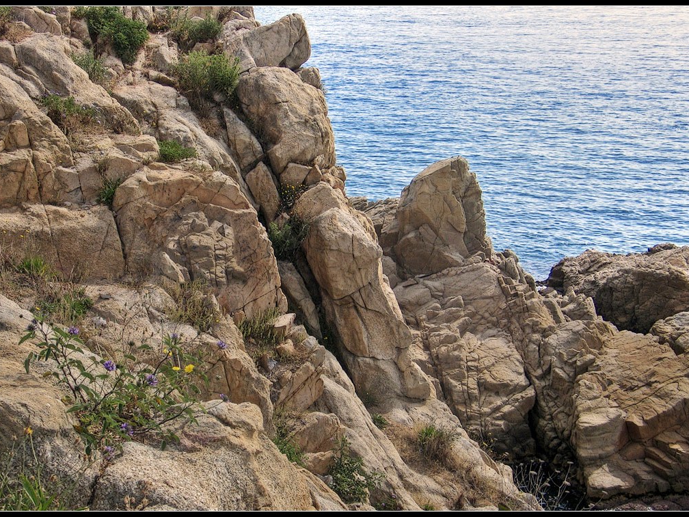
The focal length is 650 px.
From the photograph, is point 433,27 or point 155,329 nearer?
point 155,329

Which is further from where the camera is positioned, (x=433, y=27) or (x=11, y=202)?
(x=433, y=27)

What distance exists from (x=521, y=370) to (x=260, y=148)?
8941 millimetres

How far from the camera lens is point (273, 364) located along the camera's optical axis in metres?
11.3

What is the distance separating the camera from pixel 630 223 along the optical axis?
3177cm

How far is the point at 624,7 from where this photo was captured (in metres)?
69.6

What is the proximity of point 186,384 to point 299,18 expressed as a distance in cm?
1278

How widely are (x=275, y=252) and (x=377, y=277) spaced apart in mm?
2255

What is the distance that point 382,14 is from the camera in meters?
73.6

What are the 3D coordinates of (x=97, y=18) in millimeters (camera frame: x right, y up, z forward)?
(-5324, 5176, 14106)

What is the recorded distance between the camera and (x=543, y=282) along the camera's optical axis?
26.0m

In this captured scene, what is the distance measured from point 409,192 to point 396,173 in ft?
48.2

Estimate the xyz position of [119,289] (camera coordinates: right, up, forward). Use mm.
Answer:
(-3354, -465, 9779)

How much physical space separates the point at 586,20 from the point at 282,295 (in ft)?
232

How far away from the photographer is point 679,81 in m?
48.4

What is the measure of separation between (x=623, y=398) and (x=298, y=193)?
30.4 feet

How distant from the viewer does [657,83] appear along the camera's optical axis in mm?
49138

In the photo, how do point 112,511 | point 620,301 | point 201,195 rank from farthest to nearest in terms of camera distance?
point 620,301 > point 201,195 > point 112,511

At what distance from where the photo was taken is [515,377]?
1708cm

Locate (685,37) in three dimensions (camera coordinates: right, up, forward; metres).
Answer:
(30.63, 19.88, 58.89)

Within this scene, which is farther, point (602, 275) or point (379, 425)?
point (602, 275)

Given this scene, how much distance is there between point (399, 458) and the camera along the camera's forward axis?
39.2 ft

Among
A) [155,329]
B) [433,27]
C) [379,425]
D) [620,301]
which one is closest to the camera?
[155,329]
